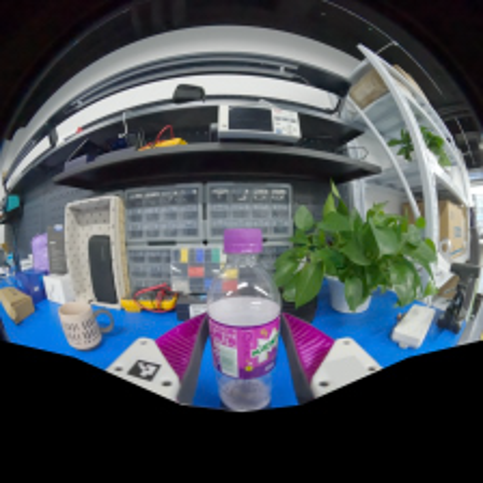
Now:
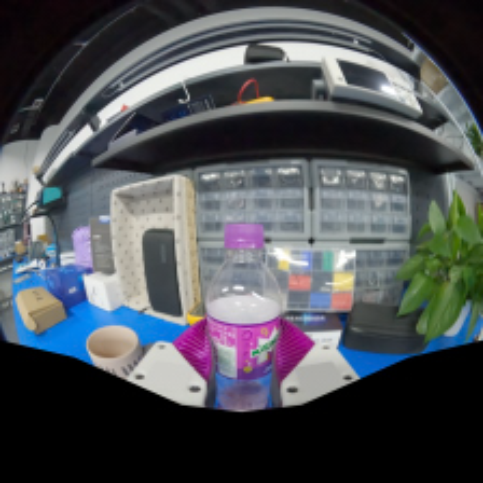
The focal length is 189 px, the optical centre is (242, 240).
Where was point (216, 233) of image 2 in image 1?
[139, 239]
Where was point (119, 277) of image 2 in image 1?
[71, 275]
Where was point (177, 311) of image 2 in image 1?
[113, 298]
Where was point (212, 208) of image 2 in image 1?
[136, 220]
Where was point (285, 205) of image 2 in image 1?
[186, 217]
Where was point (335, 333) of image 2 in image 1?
hidden
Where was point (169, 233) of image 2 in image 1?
[106, 238]
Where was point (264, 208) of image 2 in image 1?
[171, 219]
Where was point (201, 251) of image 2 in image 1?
[129, 252]
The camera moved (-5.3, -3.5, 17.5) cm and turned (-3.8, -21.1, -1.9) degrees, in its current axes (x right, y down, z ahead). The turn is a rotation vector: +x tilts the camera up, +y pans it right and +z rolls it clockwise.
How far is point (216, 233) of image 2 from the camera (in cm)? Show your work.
Same point in image 1: (139, 239)
Lens distortion: too large to triangulate
Estimated depth ≈ 45.8 cm
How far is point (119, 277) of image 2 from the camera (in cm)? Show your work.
Same point in image 1: (71, 275)
Lens distortion: too large to triangulate
Estimated depth ≈ 45.7 cm
